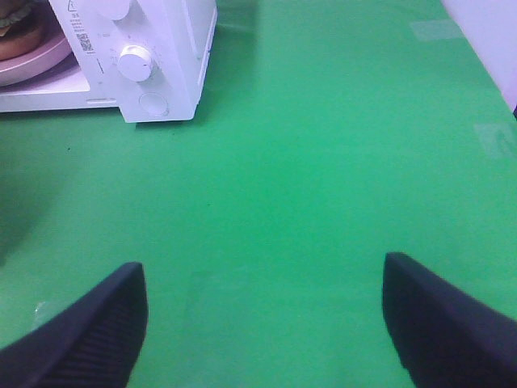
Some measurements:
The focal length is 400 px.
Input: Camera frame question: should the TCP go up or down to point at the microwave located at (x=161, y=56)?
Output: up
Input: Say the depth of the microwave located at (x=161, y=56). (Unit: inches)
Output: 17.7 inches
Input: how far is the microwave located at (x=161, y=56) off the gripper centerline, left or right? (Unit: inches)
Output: left 4.1 inches
